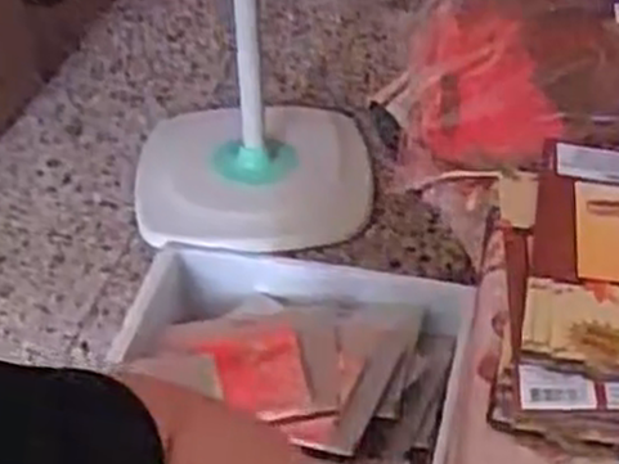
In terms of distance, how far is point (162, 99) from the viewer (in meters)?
1.761

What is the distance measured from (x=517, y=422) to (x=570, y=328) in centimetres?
4.8

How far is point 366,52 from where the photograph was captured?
72.10 inches

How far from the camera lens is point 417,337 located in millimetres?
1058

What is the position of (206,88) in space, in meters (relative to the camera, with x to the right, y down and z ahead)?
(-0.170, -0.243, 1.757)

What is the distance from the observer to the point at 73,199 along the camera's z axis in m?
1.566

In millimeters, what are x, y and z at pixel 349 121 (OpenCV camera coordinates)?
(67, -186, 1711)

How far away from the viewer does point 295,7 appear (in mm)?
1978

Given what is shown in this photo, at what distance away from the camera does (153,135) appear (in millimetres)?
1640

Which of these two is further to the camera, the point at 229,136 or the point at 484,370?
the point at 229,136

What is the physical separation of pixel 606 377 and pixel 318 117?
4.472 ft

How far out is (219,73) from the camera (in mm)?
1875

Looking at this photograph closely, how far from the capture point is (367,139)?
162.8cm

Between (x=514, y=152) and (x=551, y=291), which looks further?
(x=514, y=152)

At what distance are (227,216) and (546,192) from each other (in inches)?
40.74

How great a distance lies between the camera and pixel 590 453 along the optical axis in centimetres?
42.5

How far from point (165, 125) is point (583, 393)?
1.282 m

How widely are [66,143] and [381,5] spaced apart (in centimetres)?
59.9

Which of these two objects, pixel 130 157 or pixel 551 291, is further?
pixel 130 157

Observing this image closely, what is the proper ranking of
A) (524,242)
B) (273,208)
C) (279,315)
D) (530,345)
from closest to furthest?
(530,345), (524,242), (279,315), (273,208)

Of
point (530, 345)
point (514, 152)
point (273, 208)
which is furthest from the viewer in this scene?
point (273, 208)

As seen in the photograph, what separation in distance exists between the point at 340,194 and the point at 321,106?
0.933 feet

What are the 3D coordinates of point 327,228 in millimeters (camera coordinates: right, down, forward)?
(27, -6, 1500)
